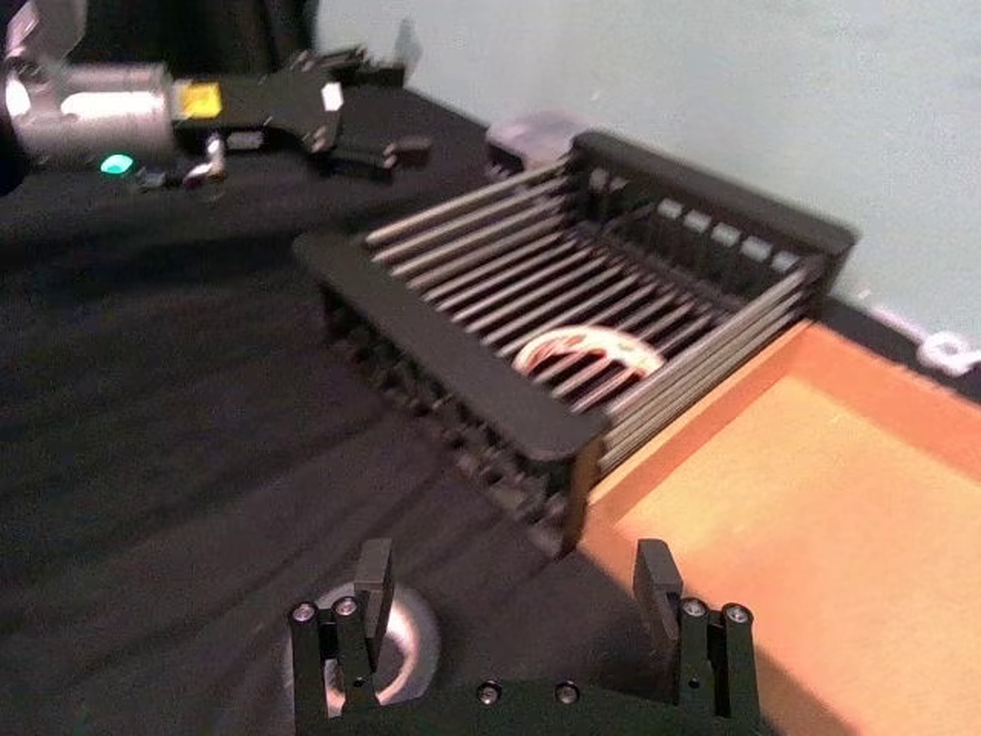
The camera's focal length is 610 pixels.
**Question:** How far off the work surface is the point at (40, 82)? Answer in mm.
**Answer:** 158 millimetres

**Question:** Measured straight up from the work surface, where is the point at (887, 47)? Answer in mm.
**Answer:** 165 millimetres

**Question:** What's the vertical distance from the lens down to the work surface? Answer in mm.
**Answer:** 264 millimetres

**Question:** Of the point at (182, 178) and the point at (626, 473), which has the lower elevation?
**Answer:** the point at (626, 473)

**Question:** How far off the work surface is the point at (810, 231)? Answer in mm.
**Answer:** 87 millimetres

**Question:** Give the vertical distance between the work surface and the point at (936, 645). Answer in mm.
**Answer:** 0 millimetres

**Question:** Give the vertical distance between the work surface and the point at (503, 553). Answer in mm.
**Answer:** 0 millimetres

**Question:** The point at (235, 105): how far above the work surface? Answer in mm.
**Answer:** 138 millimetres

